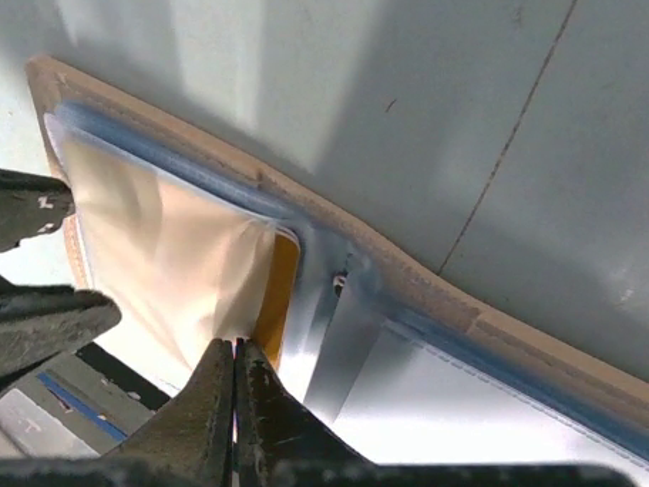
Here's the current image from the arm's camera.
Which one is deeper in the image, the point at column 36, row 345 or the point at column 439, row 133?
The point at column 36, row 345.
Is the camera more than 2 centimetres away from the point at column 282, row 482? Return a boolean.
True
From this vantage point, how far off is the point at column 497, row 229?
Roughly 9.1 centimetres.
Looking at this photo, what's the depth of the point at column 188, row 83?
Roughly 10.6 centimetres.
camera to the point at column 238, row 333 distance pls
Roughly 13.6 centimetres.
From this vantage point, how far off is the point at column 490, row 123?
Roughly 8.2 centimetres.
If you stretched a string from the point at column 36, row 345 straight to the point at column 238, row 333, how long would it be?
Roughly 4.3 centimetres.
